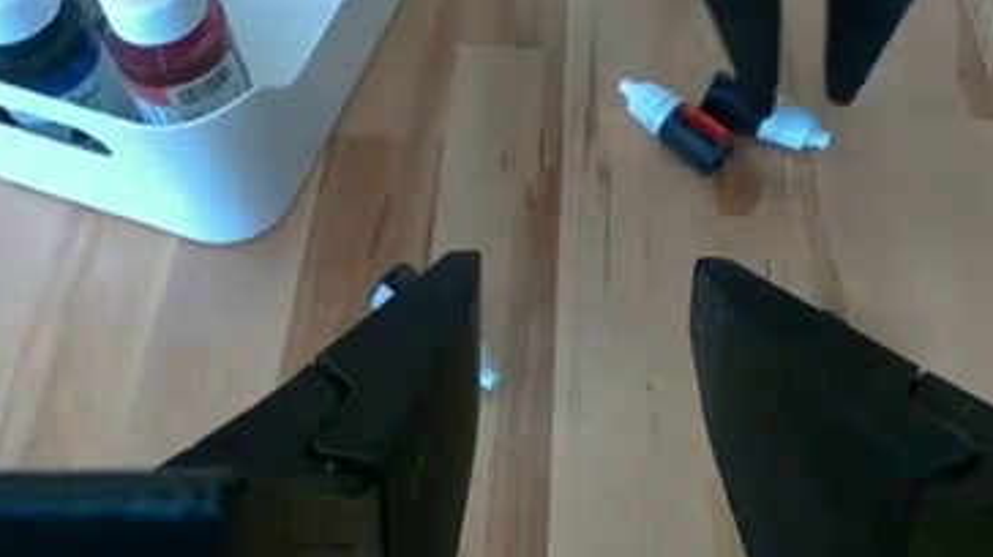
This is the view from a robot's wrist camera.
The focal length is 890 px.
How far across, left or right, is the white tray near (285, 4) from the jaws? 4.4 inches left to line up with the white tray near (285, 4).
